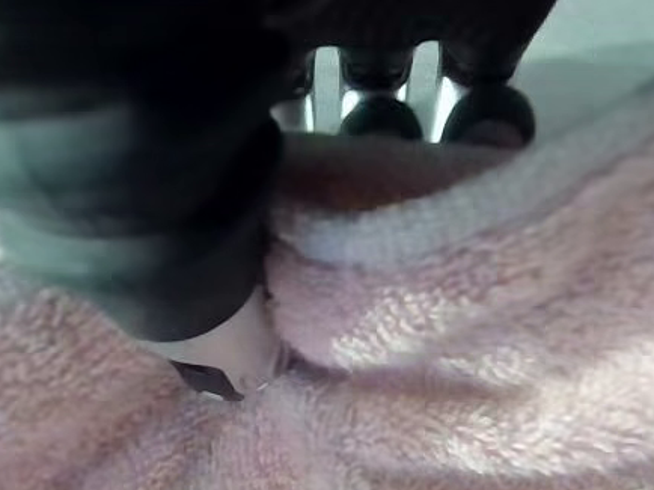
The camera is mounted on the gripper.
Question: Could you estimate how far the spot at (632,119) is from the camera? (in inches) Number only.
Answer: 4

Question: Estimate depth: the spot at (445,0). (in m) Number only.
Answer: 0.08

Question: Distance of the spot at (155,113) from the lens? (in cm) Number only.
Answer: 5

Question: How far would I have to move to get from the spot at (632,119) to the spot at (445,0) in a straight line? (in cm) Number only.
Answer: 6

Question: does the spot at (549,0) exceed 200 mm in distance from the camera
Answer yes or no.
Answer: No.

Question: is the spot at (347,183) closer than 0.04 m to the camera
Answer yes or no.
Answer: No.

